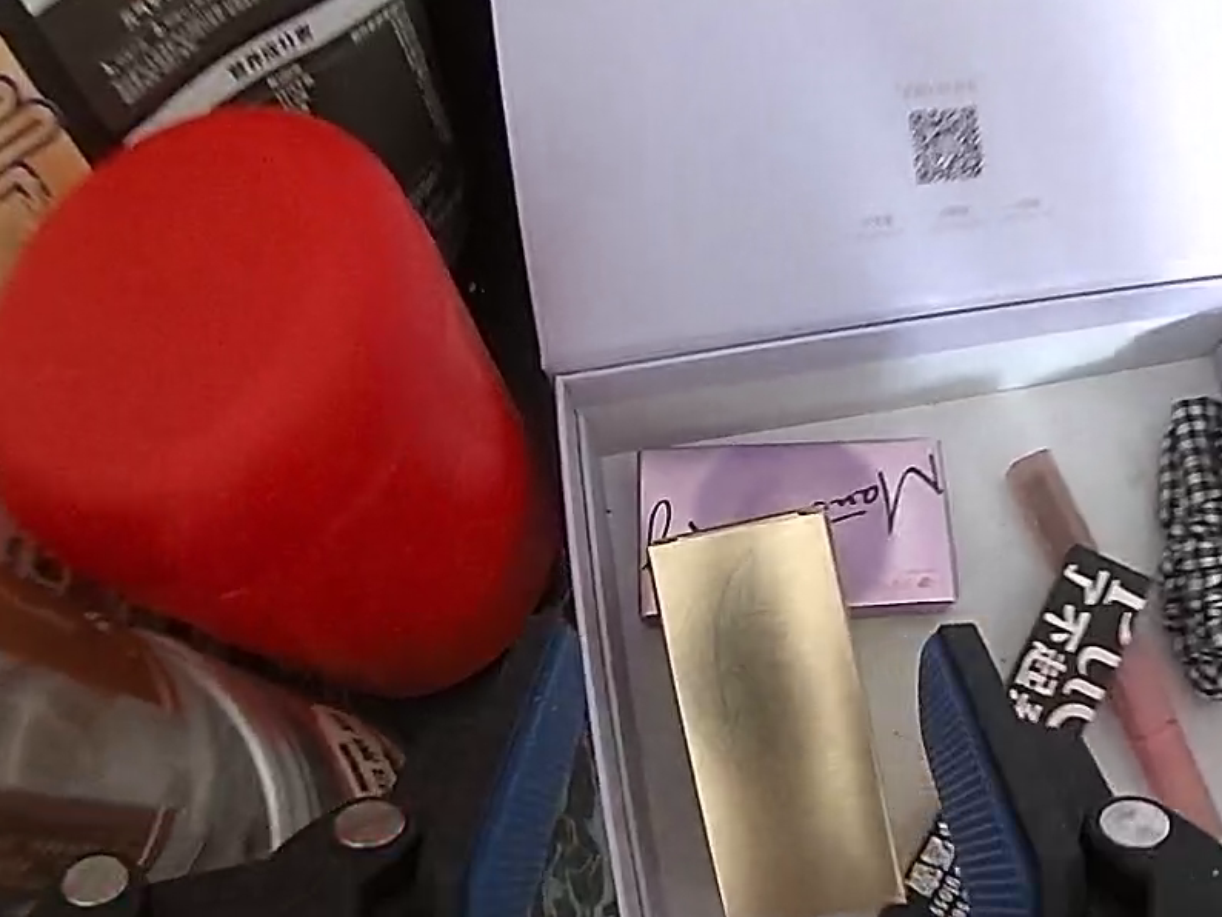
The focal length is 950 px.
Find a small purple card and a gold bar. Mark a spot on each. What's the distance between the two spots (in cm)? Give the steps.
Small purple card: at (885, 506), depth ≈ 26.8 cm
Gold bar: at (774, 706), depth ≈ 21.6 cm
Difference across the image ≈ 5.4 cm
Depth difference = 26.8 − 21.6 = 5.2 cm
Distance = √(difference across the image² + depth difference²) = √(5.4² + 5.2²) = 7.5 cm
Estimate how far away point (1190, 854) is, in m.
0.071
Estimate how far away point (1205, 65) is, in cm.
24.1
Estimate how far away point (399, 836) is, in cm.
7.5
